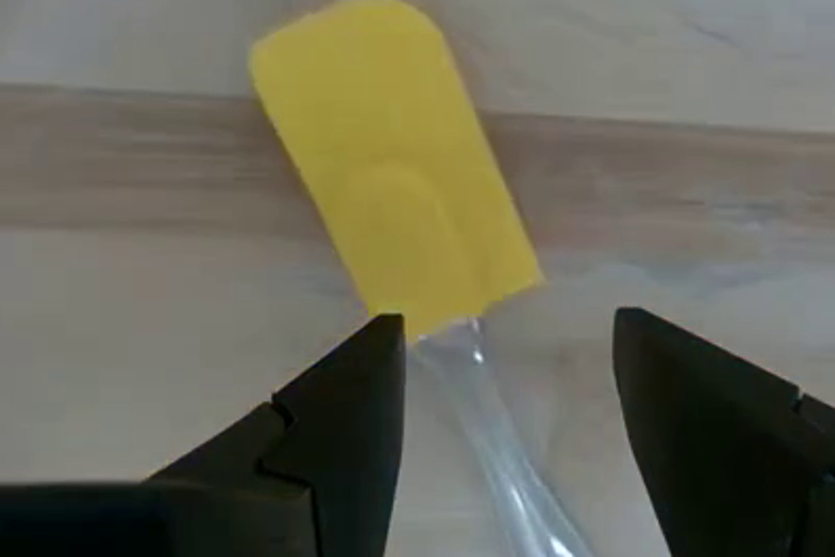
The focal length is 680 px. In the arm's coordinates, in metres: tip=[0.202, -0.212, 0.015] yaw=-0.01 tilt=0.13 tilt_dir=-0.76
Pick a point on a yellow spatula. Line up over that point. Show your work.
Yellow spatula: pixel (392, 162)
Where the gripper would land: (485, 275)
Gap right in the picture: about -0.016 m
Gap up in the picture: about 0.023 m
Picture right, in the arm's axes = (cos(yaw), sin(yaw)) = (cos(-0.01), sin(-0.01)) = (1.000, -0.010)
Picture up, in the arm's axes = (-sin(yaw), cos(yaw)) = (0.010, 1.000)
Move = gap right * picture right + gap up * picture up = -0.016 * (1.000, -0.010) + 0.023 * (0.010, 1.000) = (-0.016, 0.023) m
Goal = tip + move = (0.202, -0.212) + (-0.016, 0.023) = (0.186, -0.189) m
Length of the move = sqrt((-0.016)^2 + 0.023^2) = 0.028 m
Lined up before moving (within 0.02 m)? 0.028 >= 0.02, so no
